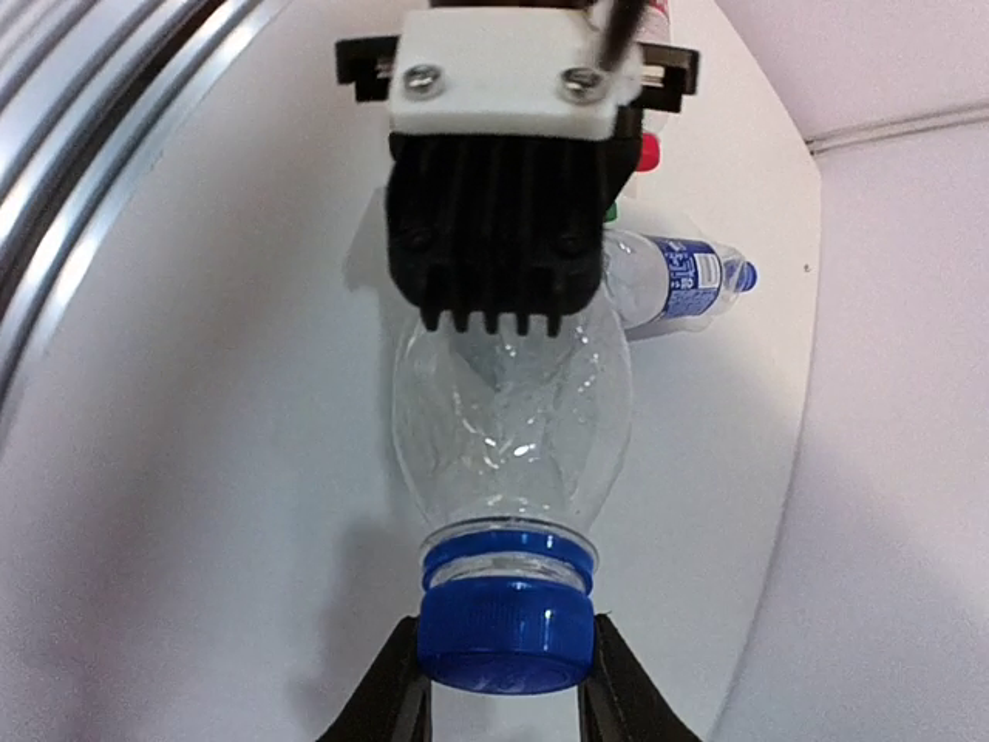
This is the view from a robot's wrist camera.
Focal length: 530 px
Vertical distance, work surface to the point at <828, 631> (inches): 3.8
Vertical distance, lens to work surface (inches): 9.6
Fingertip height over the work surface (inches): 6.7
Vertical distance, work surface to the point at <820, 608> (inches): 3.2
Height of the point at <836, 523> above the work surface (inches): 2.9
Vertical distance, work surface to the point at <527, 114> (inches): 7.6
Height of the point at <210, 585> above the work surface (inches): 0.0
